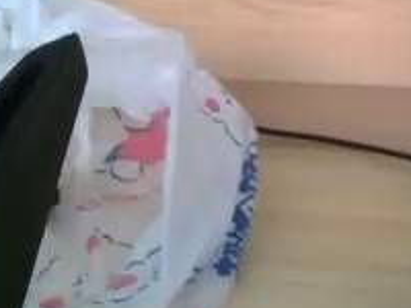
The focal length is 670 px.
Estimate depth: the spot at pixel (46, 272). Reply in plain English.
Estimated at 44.5 cm.

Estimate depth: the spot at pixel (124, 241). Reply in plain English.
Estimated at 46.0 cm.

Estimate depth: the spot at pixel (323, 189). Reply in plain English.
Estimated at 49.2 cm.

